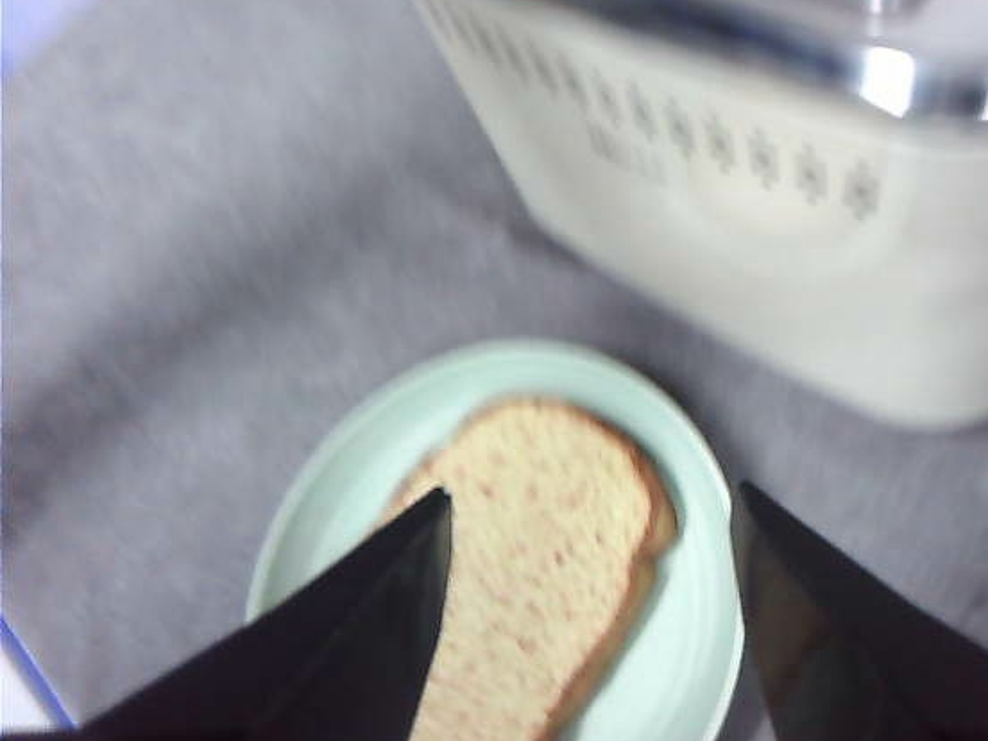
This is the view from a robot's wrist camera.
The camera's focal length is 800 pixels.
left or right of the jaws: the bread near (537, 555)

The answer is left.

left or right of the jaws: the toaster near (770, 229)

The answer is right.

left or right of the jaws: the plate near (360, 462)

The answer is left.

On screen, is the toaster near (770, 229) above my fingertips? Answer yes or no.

Yes.

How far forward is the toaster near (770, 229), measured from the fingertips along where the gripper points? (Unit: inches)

5.1 in along the approach axis.

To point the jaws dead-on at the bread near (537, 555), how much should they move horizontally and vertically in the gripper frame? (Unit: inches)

It's 0.8 in left and 4.8 in down.

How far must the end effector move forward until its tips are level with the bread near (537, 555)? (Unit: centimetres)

About 14.8 cm.

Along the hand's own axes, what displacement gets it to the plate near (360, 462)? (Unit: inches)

The gripper should go 4.0 in left, 4.6 in down and 8.1 in forward.

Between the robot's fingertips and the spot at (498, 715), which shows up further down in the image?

The spot at (498, 715) is further down in the image.

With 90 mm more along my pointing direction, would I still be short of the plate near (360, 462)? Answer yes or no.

Yes

